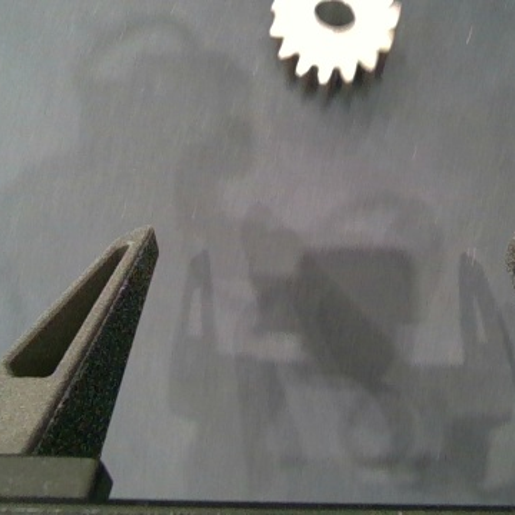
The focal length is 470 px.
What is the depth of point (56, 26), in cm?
18.2
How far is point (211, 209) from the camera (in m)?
0.180
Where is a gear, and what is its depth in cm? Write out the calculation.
Pixel: (336, 33)
Edge pixels: (281, 42), (391, 42)
Span in the image = 391 - 281 = 110 px
True span ≈ 3.7 cm
Distance from the camera = focal length * true span / span in the image = 470 * 3.7 / 110 = 15.8 cm
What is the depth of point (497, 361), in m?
0.176
